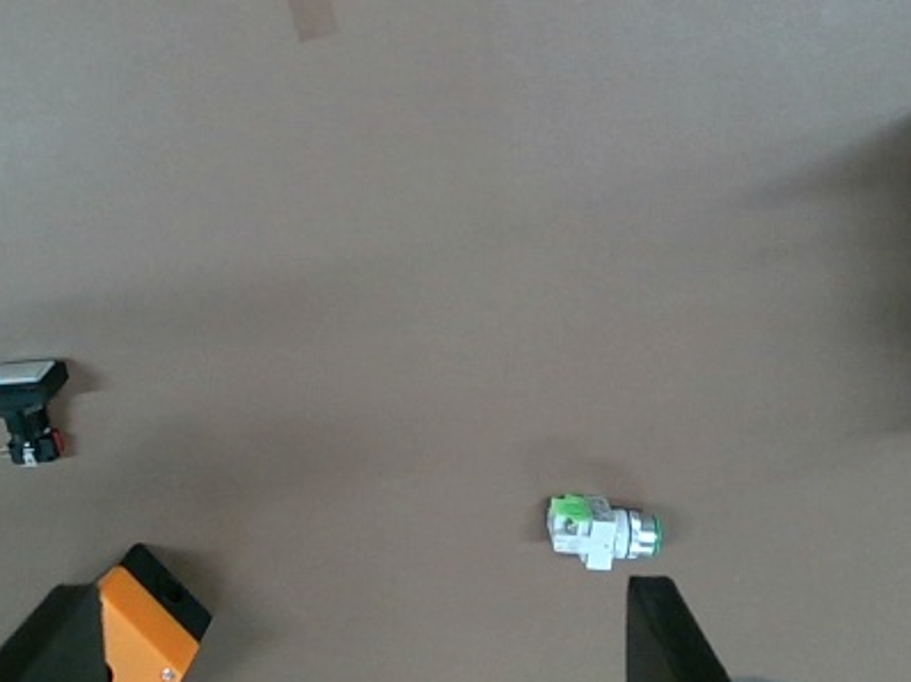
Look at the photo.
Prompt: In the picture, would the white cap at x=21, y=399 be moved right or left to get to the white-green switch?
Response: right

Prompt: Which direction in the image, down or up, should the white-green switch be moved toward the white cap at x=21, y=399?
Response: up

